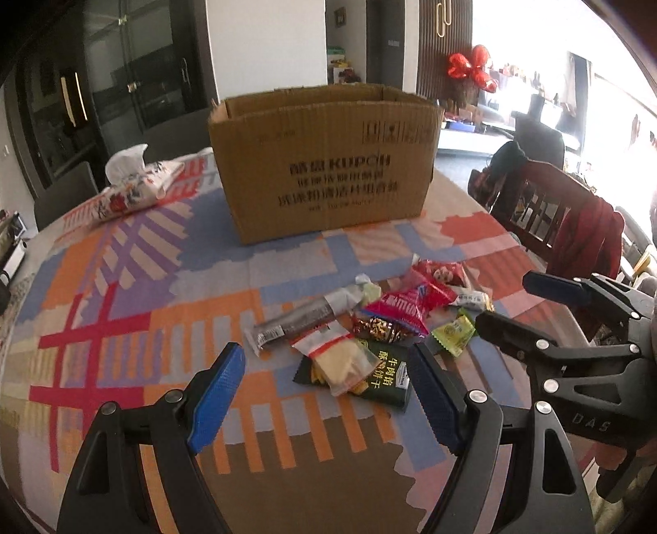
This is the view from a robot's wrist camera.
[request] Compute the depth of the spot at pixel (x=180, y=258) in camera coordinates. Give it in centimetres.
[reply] 27.8
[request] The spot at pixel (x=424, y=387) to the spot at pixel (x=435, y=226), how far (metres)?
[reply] 0.259
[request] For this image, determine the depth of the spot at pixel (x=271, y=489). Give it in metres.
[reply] 0.127
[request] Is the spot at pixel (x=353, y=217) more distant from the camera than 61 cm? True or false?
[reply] False
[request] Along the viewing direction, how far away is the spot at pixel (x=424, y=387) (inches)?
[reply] 3.4
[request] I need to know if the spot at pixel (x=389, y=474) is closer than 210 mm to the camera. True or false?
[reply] True
